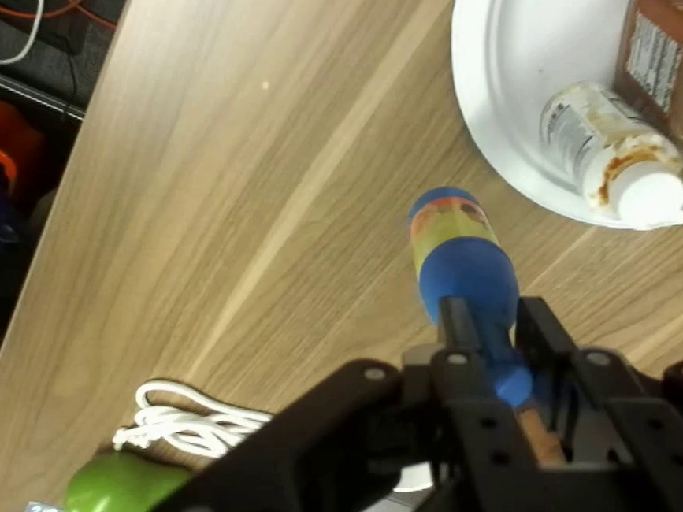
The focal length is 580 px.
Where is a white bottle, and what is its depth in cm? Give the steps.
Position in the image: (617, 157)
Opposite edges: (584, 197), (648, 124)
Size in the image = √((648 - 584)² + (197 - 124)²) = 97 px
Physical size ≈ 3.9 cm
Distance from the camera = focal length × physical size / size in the image = 580 × 3.9 / 97 = 23.3 cm
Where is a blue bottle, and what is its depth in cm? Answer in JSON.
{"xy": [462, 261], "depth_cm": 17.8}
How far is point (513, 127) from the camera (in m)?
0.30
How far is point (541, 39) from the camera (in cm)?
28.7
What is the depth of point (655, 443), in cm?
9.2
